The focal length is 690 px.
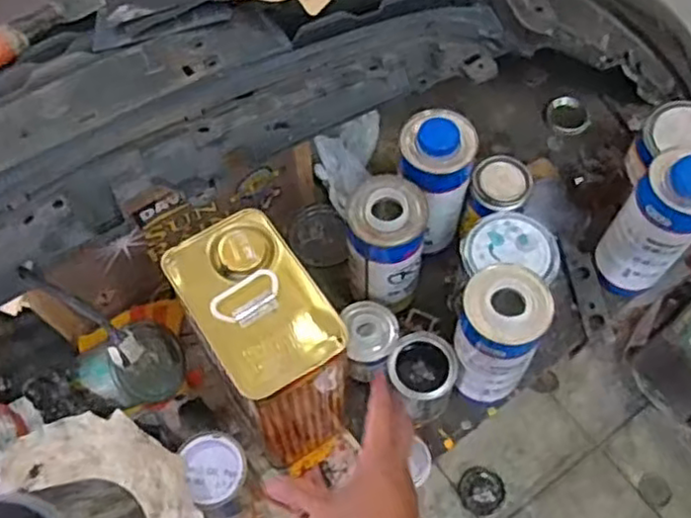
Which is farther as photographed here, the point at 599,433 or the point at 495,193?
the point at 599,433

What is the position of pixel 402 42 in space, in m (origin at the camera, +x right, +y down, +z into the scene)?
(0.062, -0.234, 0.741)

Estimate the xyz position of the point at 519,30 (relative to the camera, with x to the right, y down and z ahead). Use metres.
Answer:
(0.200, -0.263, 0.787)

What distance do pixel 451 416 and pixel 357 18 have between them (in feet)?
1.491

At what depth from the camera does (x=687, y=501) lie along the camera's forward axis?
1476 millimetres

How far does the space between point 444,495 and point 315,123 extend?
101.9 centimetres

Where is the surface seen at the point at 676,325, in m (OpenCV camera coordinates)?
(0.681, 0.137, 1.412)

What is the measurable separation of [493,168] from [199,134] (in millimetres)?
335

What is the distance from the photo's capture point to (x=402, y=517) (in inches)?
20.28

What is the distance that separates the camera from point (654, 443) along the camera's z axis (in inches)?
59.87

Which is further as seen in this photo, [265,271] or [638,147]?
[638,147]

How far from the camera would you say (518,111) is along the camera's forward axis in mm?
1009

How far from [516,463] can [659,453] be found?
1.115 feet

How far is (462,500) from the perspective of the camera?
4.780 feet

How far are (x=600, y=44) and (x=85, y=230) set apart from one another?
65.6cm

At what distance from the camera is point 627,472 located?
1475mm

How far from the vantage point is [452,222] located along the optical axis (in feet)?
2.728

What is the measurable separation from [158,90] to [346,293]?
1.146ft

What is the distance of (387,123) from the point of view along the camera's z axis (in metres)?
1.022

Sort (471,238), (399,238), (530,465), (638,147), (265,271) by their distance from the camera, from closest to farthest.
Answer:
(265,271)
(399,238)
(471,238)
(638,147)
(530,465)

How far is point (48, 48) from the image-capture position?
720 mm

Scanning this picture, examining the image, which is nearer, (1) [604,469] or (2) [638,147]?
(2) [638,147]

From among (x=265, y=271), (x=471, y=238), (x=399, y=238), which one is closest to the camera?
(x=265, y=271)
